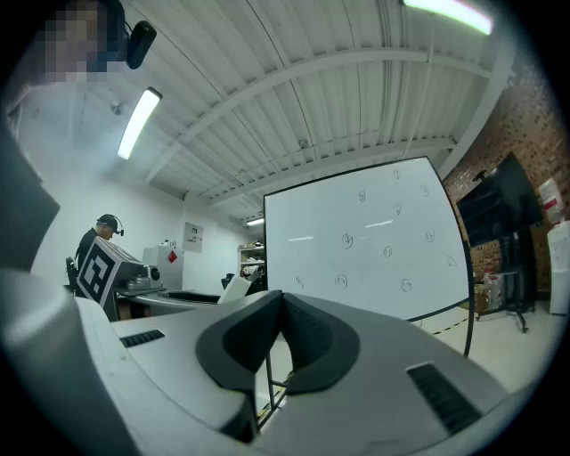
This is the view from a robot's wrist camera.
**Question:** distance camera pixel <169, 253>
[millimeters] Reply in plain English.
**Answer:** In this image, the depth of pixel <169, 253> is roughly 1513mm.

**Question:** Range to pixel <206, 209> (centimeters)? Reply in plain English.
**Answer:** Looking through the camera, pixel <206, 209> is about 272.4cm away.

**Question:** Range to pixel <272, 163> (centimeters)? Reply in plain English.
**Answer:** The distance from the camera to pixel <272, 163> is 200.8cm.

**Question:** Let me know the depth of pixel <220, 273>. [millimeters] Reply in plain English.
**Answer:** The distance from the camera to pixel <220, 273> is 2744mm.

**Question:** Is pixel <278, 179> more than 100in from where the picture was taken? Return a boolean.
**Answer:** false

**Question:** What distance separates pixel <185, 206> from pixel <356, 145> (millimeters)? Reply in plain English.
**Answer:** distance from pixel <185, 206> to pixel <356, 145> is roughly 3209mm

